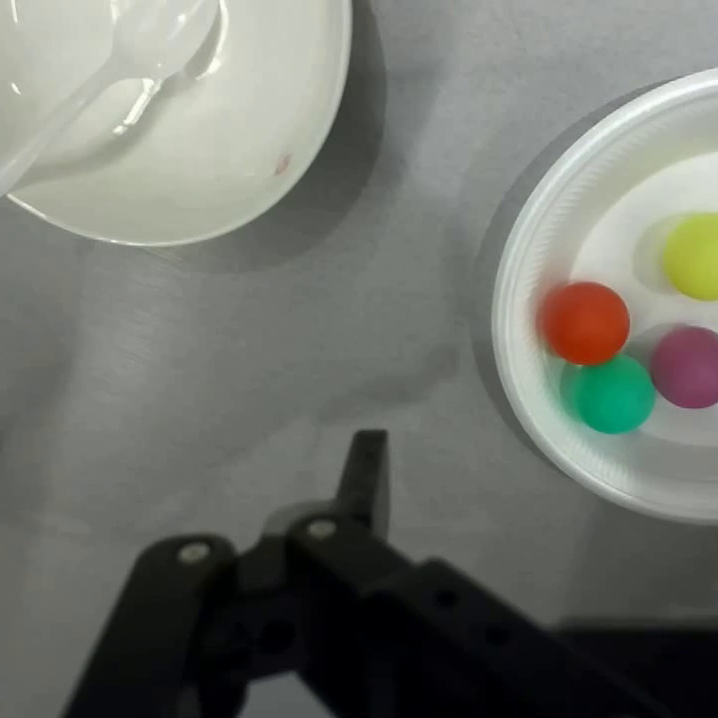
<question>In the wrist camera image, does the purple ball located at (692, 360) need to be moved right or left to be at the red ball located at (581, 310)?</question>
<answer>left</answer>
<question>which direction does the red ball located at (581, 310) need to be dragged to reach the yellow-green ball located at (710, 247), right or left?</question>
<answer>right</answer>
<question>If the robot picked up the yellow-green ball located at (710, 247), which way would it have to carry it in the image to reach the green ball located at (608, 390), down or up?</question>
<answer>down</answer>
